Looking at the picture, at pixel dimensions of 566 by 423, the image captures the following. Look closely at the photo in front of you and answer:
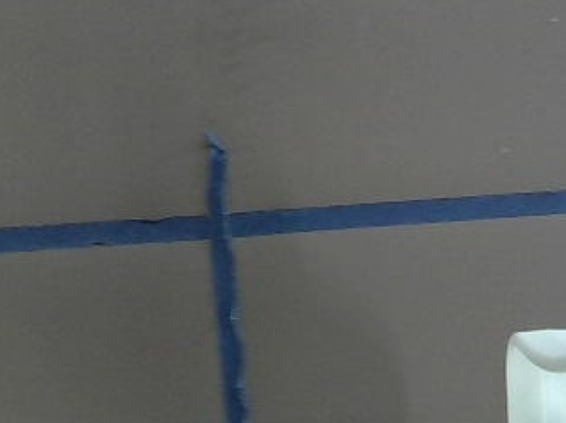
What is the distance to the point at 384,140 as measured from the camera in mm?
347

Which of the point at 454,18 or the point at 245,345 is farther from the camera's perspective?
the point at 454,18

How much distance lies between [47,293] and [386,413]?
0.468 ft

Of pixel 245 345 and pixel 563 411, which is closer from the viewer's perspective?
pixel 563 411

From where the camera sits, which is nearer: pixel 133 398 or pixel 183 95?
pixel 133 398

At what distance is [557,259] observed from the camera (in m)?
0.335

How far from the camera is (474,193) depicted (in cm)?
34.1

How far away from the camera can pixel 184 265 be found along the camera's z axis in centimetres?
34.0

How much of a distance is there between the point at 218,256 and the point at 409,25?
0.126 meters

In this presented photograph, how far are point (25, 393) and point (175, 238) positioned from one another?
0.084 metres

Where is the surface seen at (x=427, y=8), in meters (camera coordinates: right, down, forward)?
(0.062, -0.086, 0.357)

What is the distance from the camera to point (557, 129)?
0.346 m

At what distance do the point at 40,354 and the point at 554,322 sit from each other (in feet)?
0.678

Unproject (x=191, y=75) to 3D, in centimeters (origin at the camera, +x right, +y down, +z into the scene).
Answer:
(-3.7, -5.5, 35.4)

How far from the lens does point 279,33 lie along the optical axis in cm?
35.6

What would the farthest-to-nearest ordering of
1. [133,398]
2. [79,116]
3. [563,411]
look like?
[79,116] > [133,398] > [563,411]

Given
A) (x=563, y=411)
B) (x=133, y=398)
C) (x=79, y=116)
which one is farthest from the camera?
(x=79, y=116)

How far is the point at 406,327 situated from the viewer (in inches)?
13.08

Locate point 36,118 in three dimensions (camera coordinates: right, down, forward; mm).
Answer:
(-98, -37, 352)

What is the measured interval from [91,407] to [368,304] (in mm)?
116

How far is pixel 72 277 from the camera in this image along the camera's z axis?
13.39 inches

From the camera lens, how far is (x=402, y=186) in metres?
0.343

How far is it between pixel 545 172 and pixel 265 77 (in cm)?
12.3
